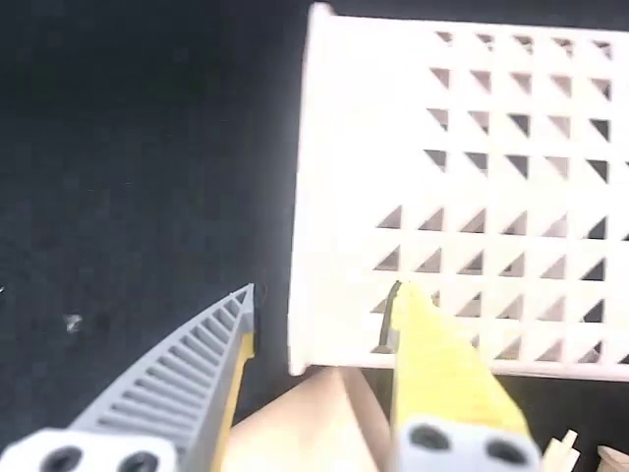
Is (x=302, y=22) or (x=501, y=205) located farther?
(x=302, y=22)

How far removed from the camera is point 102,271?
0.213 m

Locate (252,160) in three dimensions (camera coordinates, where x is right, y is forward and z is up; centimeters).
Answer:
(-2.5, 21.6, 3.4)

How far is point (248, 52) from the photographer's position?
21.9 centimetres

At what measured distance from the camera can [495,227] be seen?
0.454 feet

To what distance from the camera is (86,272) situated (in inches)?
8.36

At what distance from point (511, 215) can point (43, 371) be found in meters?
0.213

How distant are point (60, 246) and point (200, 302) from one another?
2.79 inches

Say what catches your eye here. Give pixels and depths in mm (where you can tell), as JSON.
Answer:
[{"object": "cup", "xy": [314, 426]}, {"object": "basket", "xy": [463, 178], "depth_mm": 140}]

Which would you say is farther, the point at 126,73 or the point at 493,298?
the point at 126,73

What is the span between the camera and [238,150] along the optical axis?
216mm

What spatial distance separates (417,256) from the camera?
13.9cm

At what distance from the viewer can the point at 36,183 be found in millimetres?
212

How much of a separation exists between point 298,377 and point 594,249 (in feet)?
0.453

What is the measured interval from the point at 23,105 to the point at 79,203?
0.179ft

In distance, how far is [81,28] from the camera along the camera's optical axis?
0.710 ft

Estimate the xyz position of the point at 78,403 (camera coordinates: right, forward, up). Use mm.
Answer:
(-107, 212, -82)
